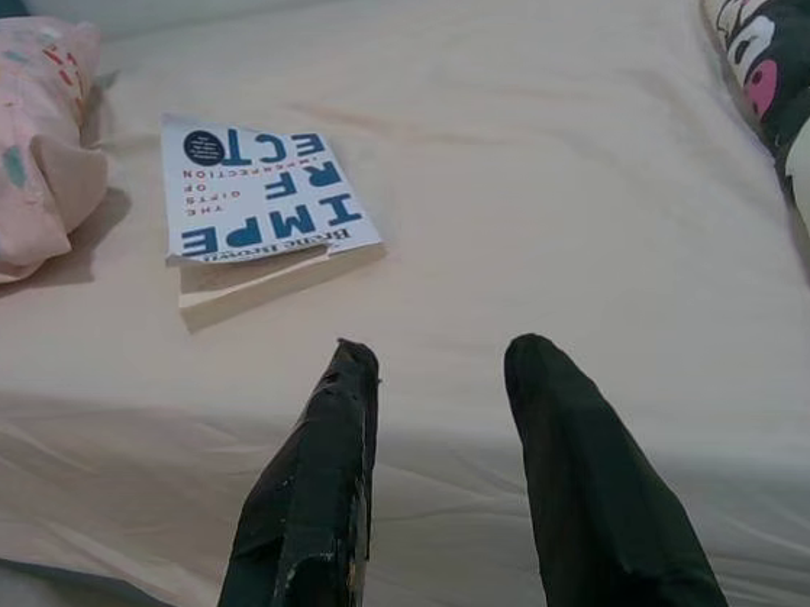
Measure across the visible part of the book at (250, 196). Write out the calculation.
True size ≈ 14.5 cm
Edge pixels: (168, 227), (338, 163)
Apparent size = √((338 − 168)² + (227 − 163)²) = 182 px
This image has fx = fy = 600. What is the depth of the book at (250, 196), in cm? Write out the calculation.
Depth = focal length × true size / apparent size = 600 × 14.5 / 182 = 47.8 cm
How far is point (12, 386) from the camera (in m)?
0.404
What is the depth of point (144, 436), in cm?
36.8
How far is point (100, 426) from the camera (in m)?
0.379
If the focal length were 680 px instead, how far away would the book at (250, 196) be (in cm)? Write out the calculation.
Depth = focal length × true size / apparent size = 680 × 14.5 / 182 = 54.2 cm
